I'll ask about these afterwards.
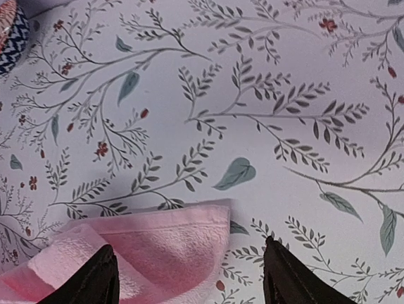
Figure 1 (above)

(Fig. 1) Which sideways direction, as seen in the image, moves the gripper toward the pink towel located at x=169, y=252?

Left

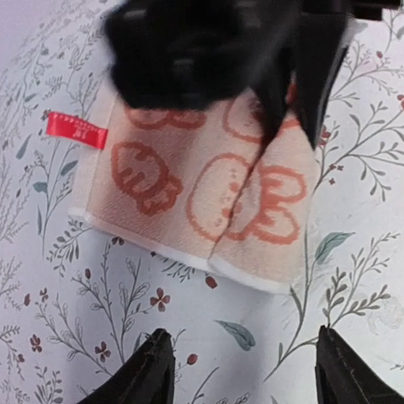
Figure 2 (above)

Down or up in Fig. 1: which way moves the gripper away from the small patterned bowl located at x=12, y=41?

Down

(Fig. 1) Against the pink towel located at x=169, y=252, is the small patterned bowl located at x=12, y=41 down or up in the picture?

Up

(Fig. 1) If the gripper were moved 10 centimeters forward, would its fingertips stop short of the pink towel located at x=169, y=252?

No

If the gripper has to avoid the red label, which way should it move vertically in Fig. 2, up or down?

Down

